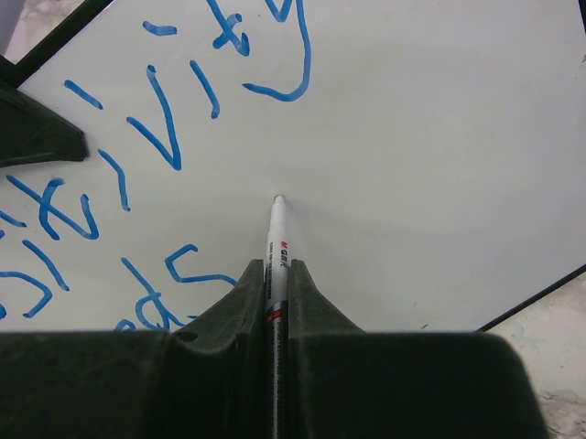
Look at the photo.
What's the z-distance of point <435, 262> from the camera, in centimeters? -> About 23.2 centimeters.
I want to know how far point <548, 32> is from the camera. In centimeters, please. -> About 17.4 centimeters.
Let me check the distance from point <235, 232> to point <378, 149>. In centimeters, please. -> About 8.9 centimeters.
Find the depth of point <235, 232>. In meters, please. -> About 0.198 meters.
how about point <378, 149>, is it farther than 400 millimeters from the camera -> No.
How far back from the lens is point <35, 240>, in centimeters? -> About 18.2 centimeters.
